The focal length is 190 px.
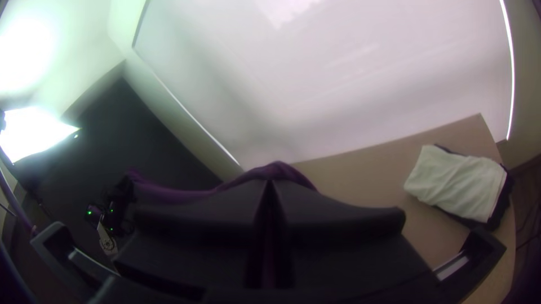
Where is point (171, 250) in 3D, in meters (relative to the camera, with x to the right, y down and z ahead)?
(-0.023, 0.028, 0.034)

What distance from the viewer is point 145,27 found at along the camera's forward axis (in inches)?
36.70

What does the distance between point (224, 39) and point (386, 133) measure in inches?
33.54

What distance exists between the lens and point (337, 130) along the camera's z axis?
887 millimetres

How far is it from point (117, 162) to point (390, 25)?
2118mm

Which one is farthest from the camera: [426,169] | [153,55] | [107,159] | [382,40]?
[107,159]

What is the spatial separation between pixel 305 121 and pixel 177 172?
142.3 cm

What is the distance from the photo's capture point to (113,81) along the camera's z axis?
1.352 m

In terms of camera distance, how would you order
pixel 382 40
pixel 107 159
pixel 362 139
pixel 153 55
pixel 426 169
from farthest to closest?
pixel 107 159 → pixel 153 55 → pixel 362 139 → pixel 382 40 → pixel 426 169

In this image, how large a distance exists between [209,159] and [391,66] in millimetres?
1637

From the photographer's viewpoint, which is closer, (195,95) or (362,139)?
(362,139)

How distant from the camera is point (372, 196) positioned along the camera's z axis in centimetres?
54.9

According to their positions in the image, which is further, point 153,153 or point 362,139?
point 153,153

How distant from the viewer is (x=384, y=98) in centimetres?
67.6

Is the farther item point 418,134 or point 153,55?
point 153,55

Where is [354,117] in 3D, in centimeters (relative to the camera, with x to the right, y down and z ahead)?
(36.7, -5.1, 79.9)

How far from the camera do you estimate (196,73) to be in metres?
1.029

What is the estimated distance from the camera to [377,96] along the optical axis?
685 millimetres

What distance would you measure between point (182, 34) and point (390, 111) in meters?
1.076

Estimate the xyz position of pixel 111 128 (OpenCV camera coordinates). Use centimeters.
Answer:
(-149.2, -0.3, 136.4)

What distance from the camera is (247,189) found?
75 millimetres

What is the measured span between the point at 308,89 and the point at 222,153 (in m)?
0.978

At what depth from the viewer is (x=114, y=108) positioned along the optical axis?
139.8cm
